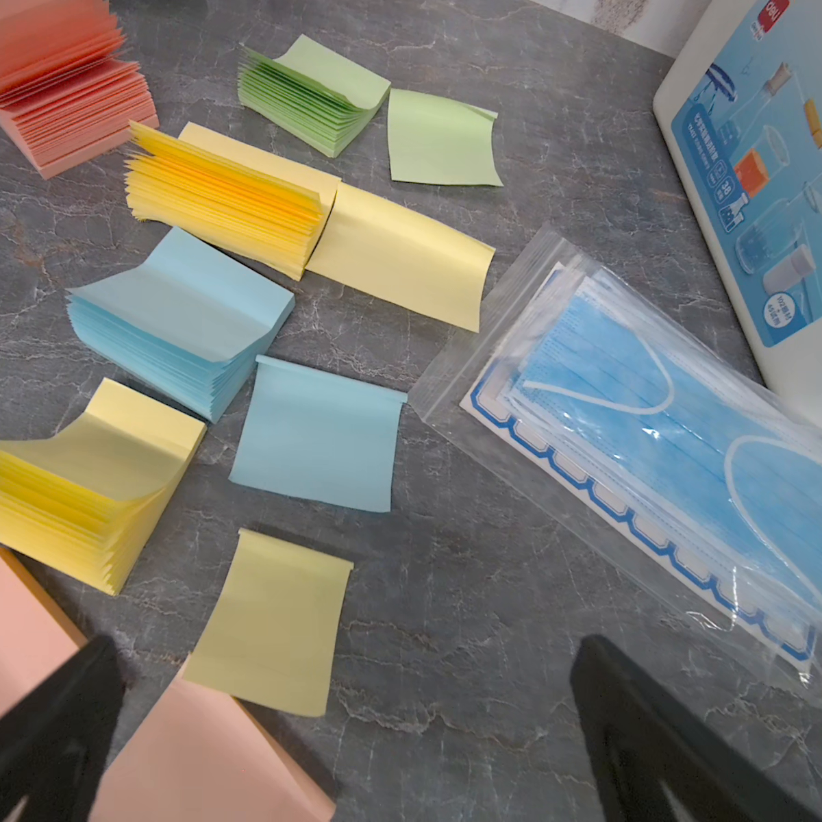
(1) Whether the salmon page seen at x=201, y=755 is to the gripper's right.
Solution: no
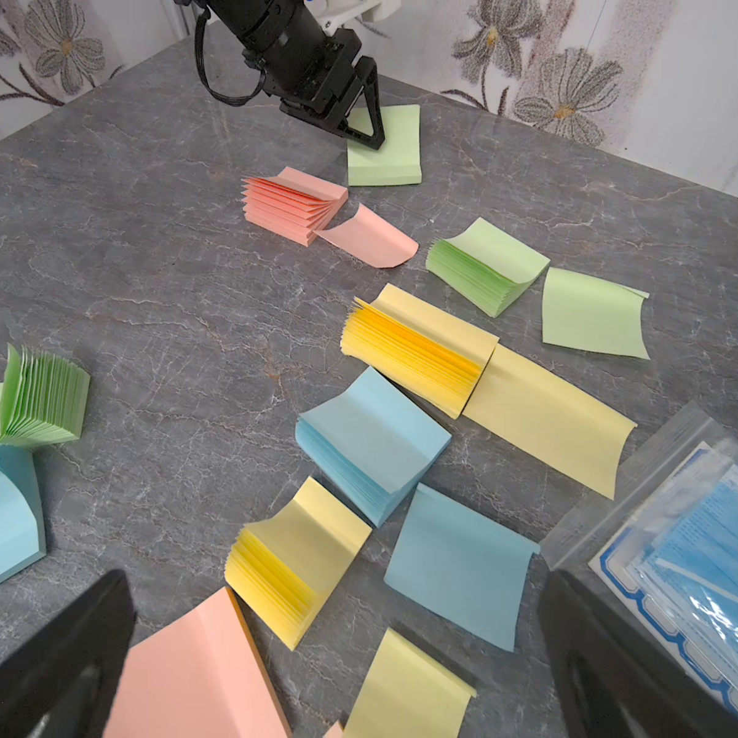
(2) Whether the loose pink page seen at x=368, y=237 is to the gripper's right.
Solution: yes
